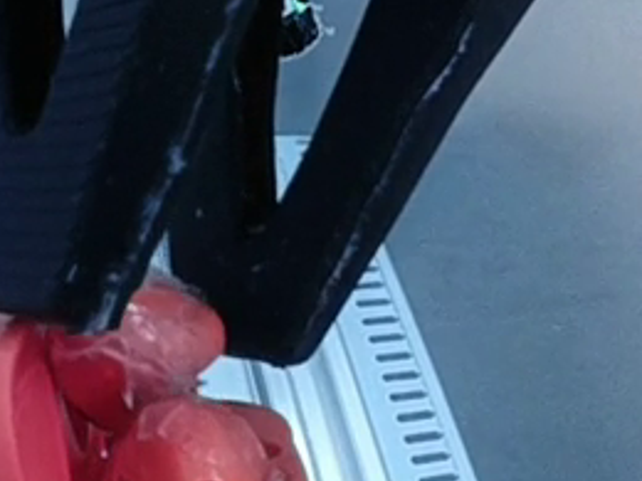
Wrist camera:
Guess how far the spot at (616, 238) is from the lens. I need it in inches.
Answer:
Its depth is about 19.7in.
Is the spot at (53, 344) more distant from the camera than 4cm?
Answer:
Yes.
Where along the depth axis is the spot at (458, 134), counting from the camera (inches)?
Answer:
Roughly 21.1in.
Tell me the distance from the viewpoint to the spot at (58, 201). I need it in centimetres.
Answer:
Estimated at 6.7cm.
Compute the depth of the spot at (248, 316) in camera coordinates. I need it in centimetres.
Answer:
9.2cm, roughly.
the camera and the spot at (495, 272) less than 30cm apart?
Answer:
No.
